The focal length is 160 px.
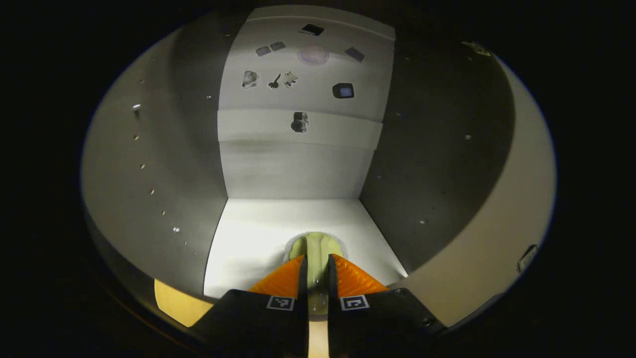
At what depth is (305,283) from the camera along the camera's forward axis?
3.24 inches

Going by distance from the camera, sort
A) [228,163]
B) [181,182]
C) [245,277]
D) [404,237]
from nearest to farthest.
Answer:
1. [181,182]
2. [245,277]
3. [404,237]
4. [228,163]

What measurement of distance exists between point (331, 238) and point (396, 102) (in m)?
0.315

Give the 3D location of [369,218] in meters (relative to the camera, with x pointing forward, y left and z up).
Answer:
(0.361, -0.127, -0.100)

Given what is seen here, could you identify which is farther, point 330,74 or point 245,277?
point 330,74

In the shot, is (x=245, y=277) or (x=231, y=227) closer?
(x=245, y=277)

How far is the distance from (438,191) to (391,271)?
180mm

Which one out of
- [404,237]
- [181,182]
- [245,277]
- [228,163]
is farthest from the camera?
[228,163]

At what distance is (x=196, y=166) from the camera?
0.194 metres

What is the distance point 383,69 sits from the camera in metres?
0.250

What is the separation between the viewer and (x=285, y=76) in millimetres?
239

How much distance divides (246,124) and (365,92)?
0.860ft

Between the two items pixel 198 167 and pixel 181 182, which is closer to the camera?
pixel 181 182

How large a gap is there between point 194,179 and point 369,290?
0.854 ft

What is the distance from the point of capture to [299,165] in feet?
1.148

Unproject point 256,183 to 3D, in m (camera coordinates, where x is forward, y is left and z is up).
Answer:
(0.352, 0.142, -0.004)

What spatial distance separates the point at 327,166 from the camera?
36.4cm

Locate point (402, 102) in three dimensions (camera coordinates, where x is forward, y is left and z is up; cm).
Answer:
(24.4, -16.9, 17.8)

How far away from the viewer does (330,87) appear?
0.876ft

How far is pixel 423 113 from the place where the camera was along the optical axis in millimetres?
196

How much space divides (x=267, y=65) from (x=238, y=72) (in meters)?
0.058

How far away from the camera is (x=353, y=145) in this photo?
345mm

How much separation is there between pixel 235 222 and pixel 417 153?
37.8 cm
